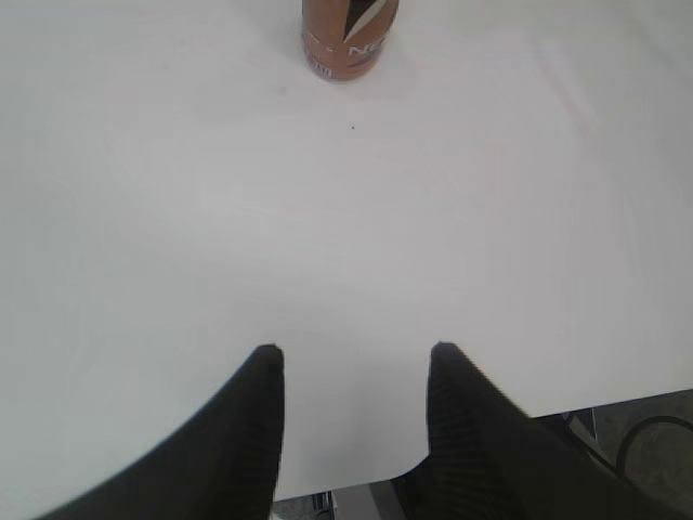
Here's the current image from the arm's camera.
Depth-wise, which is further back, the coffee at <349, 37> or the spot at <580, 31>? Answer: Looks like the spot at <580, 31>.
Is the spot at <83, 117> less than 16 cm away from where the picture was taken? Yes or no? Answer: No
between the spot at <440, 251> and the spot at <657, 479> which is further from camera Answer: The spot at <657, 479>, by depth.
how far away is the spot at <473, 33> from the camera in this shot Answer: Around 39.6 cm.
Camera-to-spot at <56, 193> range? Answer: 36.3 cm.
How much distance separates the camera from the spot at <646, 199>? Answer: I'd say 40.6 cm.
